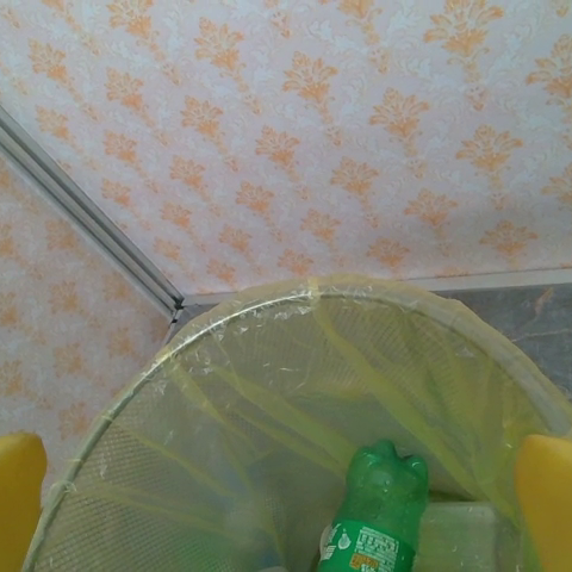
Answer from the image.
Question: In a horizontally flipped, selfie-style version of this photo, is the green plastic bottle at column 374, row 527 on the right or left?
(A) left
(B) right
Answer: A

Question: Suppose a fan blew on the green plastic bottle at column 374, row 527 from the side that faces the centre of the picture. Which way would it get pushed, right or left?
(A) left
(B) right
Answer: B

